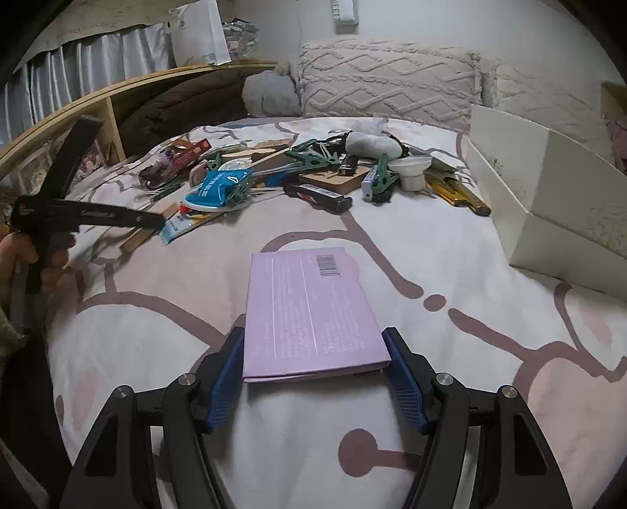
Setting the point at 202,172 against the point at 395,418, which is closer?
the point at 395,418

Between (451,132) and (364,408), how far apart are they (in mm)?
524

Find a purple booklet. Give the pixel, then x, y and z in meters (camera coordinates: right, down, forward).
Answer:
[310,309], at (-0.003, 0.020, 0.118)

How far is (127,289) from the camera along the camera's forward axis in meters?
0.149

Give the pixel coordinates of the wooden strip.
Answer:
[143, 233]

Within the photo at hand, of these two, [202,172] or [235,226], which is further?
[202,172]

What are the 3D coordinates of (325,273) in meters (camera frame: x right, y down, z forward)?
(0.006, 0.002, 0.140)

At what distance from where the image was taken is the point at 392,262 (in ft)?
0.518

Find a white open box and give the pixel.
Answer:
(549, 204)

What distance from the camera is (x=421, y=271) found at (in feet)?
0.489

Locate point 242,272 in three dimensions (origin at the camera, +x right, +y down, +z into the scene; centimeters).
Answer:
(-5.0, 0.2, 15.9)

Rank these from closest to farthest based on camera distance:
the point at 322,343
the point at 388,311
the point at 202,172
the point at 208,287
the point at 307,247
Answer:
the point at 322,343 < the point at 388,311 < the point at 208,287 < the point at 307,247 < the point at 202,172

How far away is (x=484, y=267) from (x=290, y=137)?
0.490 m

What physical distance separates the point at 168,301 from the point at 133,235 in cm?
12.7

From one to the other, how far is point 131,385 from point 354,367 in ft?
0.374

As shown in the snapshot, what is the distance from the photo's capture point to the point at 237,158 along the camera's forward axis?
0.330m

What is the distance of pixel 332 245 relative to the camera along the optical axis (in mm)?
178

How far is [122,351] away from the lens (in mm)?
105

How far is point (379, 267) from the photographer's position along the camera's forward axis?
0.155 meters

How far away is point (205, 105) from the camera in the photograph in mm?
693
